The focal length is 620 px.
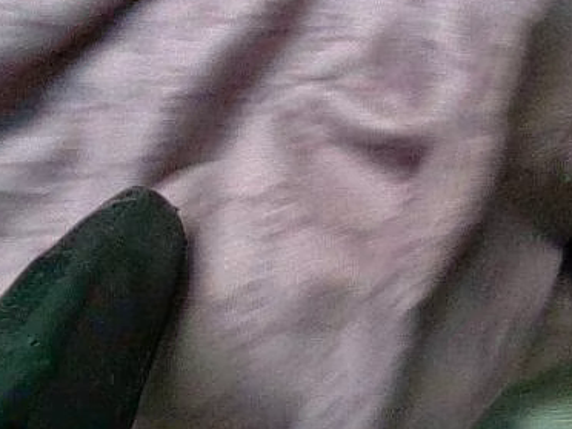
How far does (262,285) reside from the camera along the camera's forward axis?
9.4cm

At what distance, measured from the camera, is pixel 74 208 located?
11.8cm

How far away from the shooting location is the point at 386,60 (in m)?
0.099

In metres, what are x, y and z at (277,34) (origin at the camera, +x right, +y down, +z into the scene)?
(-0.001, -0.032, 0.112)

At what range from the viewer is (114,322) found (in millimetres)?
78

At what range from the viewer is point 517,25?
7.2cm

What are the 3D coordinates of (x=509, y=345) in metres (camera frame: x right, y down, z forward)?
(0.032, 0.019, 0.088)

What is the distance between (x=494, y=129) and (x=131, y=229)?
0.050 m

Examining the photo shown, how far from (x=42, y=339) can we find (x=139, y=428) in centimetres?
3.5

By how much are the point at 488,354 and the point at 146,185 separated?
0.216 ft

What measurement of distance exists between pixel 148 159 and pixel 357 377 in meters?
0.057

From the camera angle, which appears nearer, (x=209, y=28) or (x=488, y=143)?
(x=488, y=143)

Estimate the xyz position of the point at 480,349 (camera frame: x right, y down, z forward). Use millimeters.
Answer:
(27, 19, 86)

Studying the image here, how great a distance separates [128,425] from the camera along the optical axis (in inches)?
3.28

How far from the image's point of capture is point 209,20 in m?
0.114

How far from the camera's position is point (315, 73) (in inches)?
4.23

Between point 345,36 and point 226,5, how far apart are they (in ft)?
0.078

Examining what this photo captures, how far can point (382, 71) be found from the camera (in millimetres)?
99

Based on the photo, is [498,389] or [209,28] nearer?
[498,389]

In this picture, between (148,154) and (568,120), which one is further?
(148,154)
